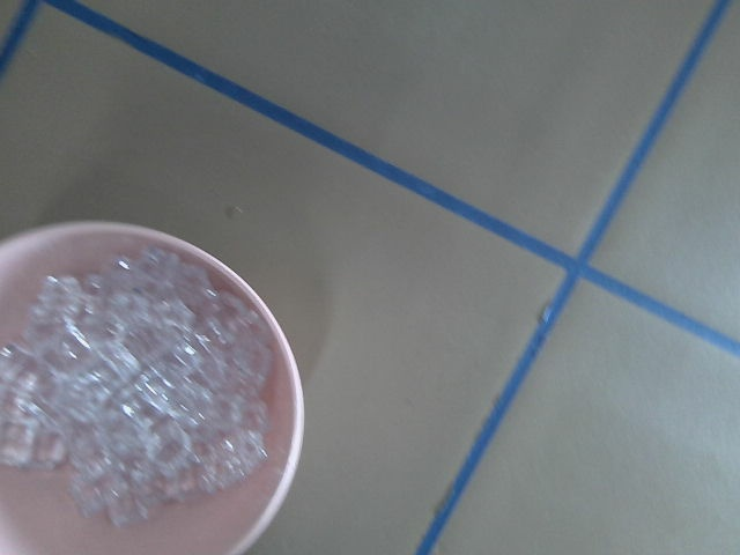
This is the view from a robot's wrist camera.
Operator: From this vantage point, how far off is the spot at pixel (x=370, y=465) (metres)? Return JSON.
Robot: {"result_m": 0.384}
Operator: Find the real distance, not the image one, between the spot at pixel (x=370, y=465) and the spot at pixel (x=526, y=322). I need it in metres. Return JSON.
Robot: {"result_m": 0.152}
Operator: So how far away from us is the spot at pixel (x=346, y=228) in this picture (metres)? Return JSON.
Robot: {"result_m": 0.365}
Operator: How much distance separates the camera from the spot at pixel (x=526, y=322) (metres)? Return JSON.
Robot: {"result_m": 0.382}
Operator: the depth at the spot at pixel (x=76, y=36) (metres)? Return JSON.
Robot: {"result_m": 0.340}
